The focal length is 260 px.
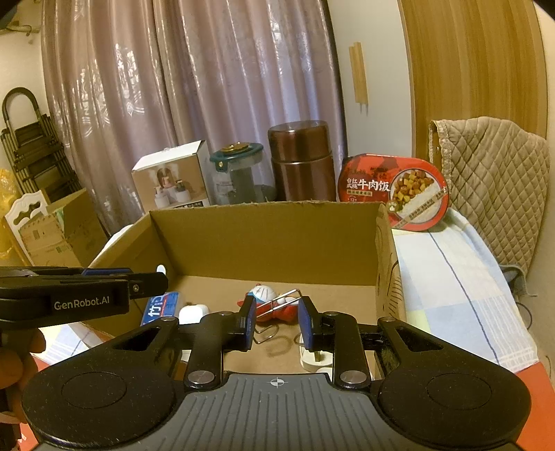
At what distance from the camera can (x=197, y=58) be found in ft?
3.37

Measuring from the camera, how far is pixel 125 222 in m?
1.60

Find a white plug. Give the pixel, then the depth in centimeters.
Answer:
(314, 361), 23.8 centimeters

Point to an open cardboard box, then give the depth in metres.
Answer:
[264, 236], 0.334 metres

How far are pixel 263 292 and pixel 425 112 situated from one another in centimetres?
47.8

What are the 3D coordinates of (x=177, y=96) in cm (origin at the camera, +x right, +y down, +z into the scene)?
(-49.3, -71.1, 108.3)

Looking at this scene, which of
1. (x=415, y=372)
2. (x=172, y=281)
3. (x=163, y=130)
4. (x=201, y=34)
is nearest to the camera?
(x=415, y=372)

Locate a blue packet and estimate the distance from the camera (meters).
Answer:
(161, 307), 0.321 meters

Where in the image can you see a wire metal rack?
[279, 300]

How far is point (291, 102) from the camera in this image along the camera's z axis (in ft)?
3.71

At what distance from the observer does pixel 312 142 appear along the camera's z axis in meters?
0.40

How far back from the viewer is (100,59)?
98.1 cm

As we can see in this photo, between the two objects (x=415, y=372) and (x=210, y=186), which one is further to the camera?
(x=210, y=186)

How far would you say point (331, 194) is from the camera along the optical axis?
0.46m

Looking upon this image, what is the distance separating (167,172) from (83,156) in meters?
1.52

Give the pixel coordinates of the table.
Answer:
[447,295]

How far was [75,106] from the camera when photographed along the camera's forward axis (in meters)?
1.13

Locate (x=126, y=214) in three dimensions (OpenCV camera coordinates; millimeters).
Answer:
(-1029, -178, 1567)

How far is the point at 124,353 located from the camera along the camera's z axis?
59 mm

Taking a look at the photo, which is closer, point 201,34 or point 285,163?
point 285,163

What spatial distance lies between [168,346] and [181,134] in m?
1.34

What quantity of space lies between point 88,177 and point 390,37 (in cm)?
187.0
